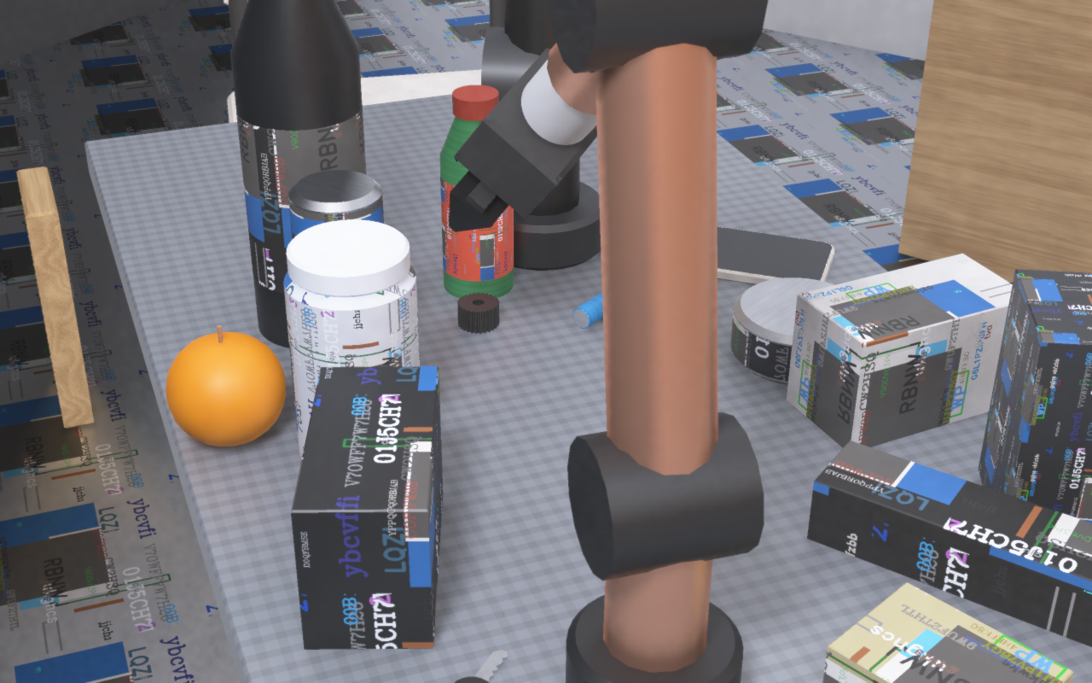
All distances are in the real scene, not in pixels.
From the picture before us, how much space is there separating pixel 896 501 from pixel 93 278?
85.48 inches

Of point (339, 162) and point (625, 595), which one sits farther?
point (339, 162)

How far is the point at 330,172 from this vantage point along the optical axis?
872 mm

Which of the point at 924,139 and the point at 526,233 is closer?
the point at 526,233

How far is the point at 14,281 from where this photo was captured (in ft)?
8.78

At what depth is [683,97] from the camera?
55.7 cm

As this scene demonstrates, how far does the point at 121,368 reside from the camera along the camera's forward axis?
7.956ft

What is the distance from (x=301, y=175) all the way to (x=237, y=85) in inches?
2.52

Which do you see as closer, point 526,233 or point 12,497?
point 526,233

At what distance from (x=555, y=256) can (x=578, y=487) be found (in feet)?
1.39

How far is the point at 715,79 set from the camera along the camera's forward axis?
22.40 inches

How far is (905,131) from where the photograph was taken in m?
3.30

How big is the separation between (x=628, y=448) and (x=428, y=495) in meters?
0.12

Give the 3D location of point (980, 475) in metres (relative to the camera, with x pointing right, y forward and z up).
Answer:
(0.244, 0.845, -0.075)

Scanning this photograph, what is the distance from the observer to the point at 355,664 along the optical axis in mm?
712

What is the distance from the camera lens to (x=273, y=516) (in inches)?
31.92

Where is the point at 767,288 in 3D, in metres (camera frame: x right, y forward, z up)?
(0.142, 0.964, 0.034)
